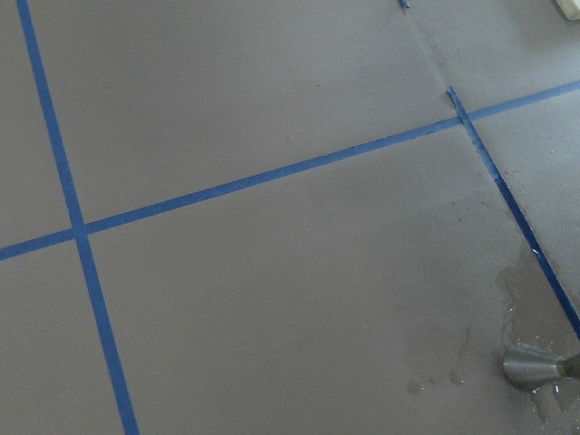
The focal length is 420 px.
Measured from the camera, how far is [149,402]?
328 mm

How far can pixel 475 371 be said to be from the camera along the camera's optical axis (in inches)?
14.76

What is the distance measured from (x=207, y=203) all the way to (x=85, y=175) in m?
0.110

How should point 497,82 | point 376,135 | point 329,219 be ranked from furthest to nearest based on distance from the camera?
point 497,82 > point 376,135 > point 329,219

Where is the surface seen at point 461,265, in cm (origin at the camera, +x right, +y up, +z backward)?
(16.4, -4.4, -40.4)

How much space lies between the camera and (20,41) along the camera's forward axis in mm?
406

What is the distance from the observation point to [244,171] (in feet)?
1.312

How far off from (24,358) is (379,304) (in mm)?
293

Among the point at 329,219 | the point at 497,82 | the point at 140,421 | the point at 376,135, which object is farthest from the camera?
the point at 497,82

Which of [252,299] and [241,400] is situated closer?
[241,400]

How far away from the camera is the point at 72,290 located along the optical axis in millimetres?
344

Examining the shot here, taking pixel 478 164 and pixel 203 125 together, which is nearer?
pixel 203 125

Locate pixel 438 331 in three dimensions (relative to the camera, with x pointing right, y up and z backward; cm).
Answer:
(13.3, -10.0, -38.0)

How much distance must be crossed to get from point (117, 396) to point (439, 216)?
32.8 cm

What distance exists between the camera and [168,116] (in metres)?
0.406

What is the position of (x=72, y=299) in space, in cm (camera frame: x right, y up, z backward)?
(-17.7, -6.5, -34.2)

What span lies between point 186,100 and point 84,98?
0.094m

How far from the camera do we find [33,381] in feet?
1.049

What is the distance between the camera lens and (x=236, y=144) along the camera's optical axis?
0.407 m

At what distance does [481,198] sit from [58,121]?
41.7 cm

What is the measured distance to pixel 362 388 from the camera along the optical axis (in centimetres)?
35.5

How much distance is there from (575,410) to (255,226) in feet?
1.098

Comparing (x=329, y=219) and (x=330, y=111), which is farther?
(x=330, y=111)
